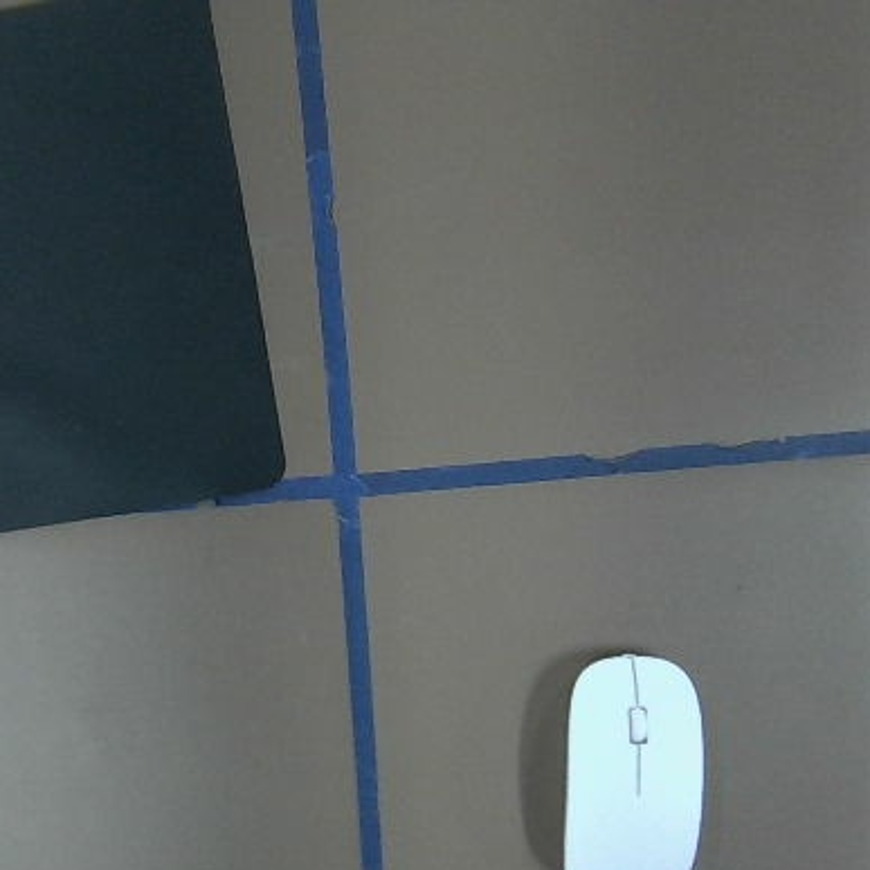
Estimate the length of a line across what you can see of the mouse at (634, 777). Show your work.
Physical size: about 5.9 cm
Edges: (567, 777), (702, 777)
Size in pixels = 702 - 567 = 135 px
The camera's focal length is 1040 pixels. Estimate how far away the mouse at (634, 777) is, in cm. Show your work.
Distance = focal length * physical size / size in pixels = 1040 * 5.9 / 135 = 45.5 cm
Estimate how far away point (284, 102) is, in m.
0.422
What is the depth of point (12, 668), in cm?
46.3
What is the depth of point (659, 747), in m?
0.452
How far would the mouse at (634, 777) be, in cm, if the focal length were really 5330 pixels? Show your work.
Distance = focal length * physical size / size in pixels = 5330 * 5.9 / 135 = 232.9 cm
